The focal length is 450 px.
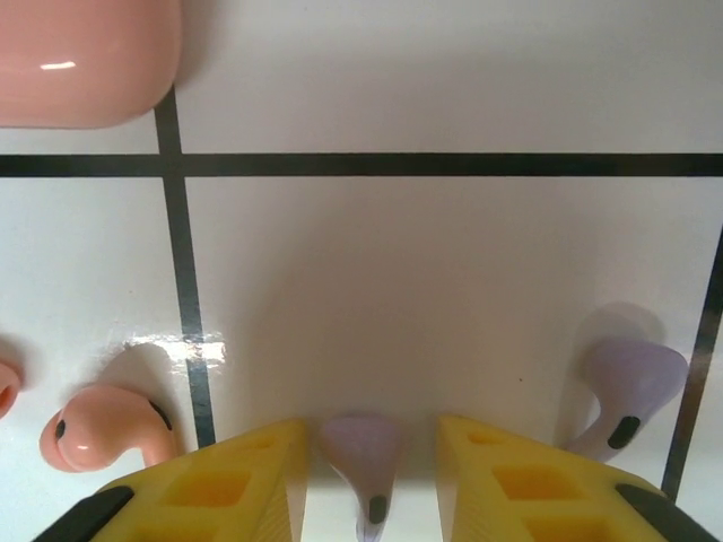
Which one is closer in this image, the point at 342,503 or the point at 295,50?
the point at 295,50

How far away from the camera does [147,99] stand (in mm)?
65

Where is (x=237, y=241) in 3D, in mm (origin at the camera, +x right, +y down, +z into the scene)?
(-23, -6, 82)

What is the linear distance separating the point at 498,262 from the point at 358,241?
1.02 inches

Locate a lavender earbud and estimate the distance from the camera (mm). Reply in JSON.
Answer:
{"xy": [364, 446], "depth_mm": 89}

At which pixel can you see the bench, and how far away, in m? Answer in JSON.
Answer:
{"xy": [452, 283], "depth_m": 0.083}

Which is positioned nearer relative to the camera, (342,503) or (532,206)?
(532,206)

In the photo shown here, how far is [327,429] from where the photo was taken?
0.298ft

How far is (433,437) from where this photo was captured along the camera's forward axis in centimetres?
9.3

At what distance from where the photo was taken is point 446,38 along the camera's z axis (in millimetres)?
71

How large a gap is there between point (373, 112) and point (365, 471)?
0.066 m

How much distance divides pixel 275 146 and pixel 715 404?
0.328 ft

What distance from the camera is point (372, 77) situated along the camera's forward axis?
2.87 inches

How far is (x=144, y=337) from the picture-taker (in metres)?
0.088

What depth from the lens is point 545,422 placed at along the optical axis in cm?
9.2

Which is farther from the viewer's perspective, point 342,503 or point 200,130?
point 342,503

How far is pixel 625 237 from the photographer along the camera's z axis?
0.080 metres

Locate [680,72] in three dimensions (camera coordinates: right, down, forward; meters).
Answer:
(0.052, -0.033, 0.072)

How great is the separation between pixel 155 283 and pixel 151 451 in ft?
0.112
